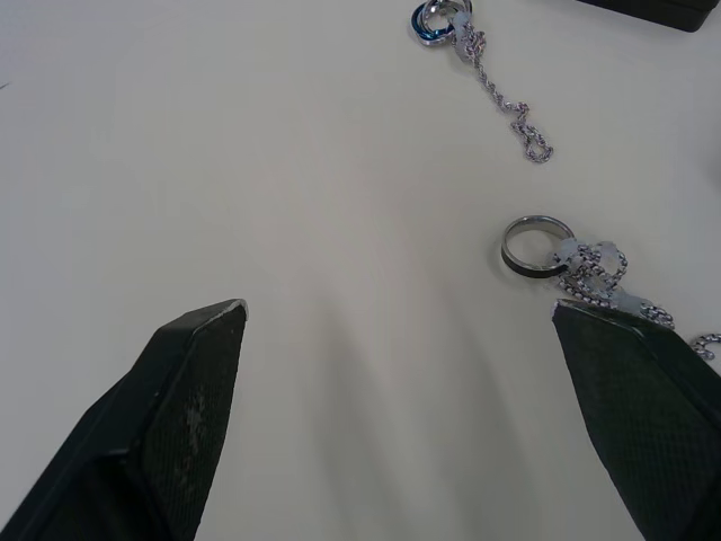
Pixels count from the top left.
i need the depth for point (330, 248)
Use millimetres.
156 mm
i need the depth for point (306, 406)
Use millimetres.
137 mm
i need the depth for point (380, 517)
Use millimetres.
123 mm
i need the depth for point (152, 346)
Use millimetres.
70 mm
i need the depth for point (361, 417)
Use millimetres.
134 mm
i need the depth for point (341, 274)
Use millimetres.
152 mm
